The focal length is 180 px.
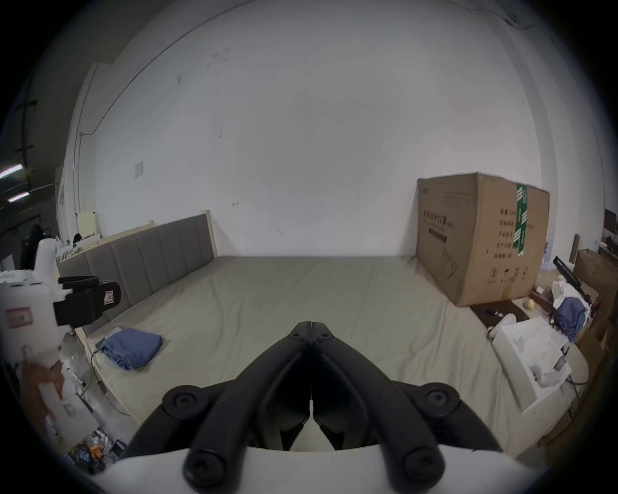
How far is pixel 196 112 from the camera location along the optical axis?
1.098 metres

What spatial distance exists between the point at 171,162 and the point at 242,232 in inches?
41.12

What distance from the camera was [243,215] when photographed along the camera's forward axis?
1.279 meters

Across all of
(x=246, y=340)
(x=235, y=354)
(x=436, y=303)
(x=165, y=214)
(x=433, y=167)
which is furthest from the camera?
(x=165, y=214)

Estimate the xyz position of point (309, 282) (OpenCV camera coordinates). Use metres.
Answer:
(0.003, 0.169, 0.861)

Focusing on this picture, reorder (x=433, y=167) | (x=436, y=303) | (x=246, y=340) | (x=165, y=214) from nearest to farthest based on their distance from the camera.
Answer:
1. (x=246, y=340)
2. (x=436, y=303)
3. (x=433, y=167)
4. (x=165, y=214)

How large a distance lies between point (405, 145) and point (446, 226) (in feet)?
1.948

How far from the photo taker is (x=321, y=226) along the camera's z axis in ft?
3.887

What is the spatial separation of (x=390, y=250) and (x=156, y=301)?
4.620 feet

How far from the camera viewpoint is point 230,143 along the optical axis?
1.138 m

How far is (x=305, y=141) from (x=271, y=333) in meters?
1.080

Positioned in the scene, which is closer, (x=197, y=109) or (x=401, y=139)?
(x=401, y=139)

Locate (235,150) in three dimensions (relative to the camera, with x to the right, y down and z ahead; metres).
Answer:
(-0.530, -0.701, 1.147)

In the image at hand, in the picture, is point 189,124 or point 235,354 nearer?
point 235,354

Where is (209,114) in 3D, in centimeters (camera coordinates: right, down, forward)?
(-80.8, -107.9, 109.1)

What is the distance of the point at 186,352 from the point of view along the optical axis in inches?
16.81

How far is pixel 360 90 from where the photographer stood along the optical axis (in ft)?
2.831

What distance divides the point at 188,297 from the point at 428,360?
0.996 m

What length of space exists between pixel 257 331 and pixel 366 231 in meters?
0.880

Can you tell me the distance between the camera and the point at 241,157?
1153 millimetres

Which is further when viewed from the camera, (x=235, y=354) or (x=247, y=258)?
(x=247, y=258)

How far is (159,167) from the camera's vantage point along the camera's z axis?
132.4 cm

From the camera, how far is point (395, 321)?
0.536 metres
